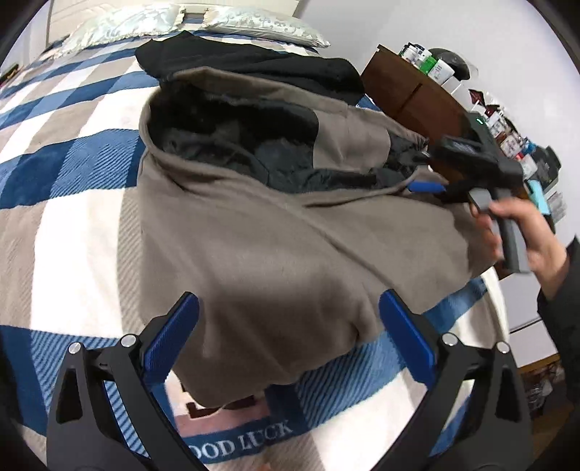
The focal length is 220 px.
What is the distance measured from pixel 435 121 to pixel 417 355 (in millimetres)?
1058

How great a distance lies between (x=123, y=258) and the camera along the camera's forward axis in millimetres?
183

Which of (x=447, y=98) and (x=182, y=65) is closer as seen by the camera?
(x=182, y=65)

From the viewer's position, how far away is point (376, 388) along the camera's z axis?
200mm

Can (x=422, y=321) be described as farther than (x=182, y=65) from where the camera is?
No

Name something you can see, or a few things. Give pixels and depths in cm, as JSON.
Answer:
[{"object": "brown dresser", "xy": [416, 97], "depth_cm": 78.8}, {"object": "black garment", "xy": [253, 61], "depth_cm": 34.3}]

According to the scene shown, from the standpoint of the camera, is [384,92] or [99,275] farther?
[384,92]

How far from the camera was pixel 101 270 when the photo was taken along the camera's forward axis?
166 mm

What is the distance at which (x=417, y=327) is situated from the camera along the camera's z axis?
2.99 inches

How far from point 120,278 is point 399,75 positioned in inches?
51.28

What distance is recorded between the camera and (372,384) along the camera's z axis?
203mm

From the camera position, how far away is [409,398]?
0.654 feet

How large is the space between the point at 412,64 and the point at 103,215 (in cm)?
133.6

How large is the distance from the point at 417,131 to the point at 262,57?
82.8cm

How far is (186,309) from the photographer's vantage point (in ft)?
0.315

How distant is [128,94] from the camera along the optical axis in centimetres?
30.9

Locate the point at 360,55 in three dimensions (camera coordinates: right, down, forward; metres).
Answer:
(0.624, -1.580, 1.411)

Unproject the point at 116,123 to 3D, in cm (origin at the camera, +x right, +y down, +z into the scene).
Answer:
(-29.8, -19.3, 26.2)
